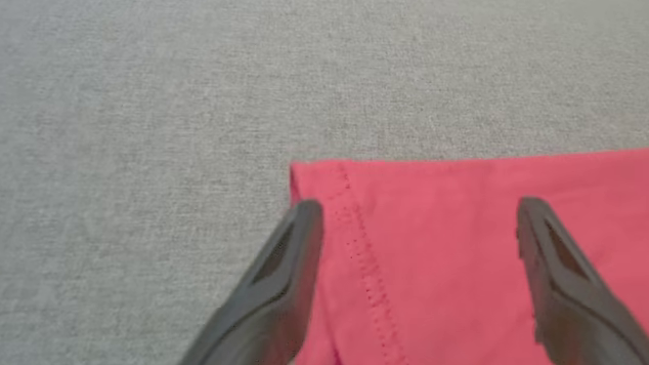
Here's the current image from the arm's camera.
Q: The spot at column 364, row 290 — depth in centimeters? A rough figure will do. Just the number.
A: 14
Q: Identify whichever of the spot at column 609, row 48 and the spot at column 188, row 226 lies farther from the camera.
A: spot at column 609, row 48
Q: Looking at this photo, what's the depth of the spot at column 326, row 326 in centimeters? A rough figure will do. Just the number.
A: 14
Q: how far away is the spot at column 364, row 290 from the spot at column 143, row 75
(Unit: centimeters) A rough figure will do. Just the number.
A: 15
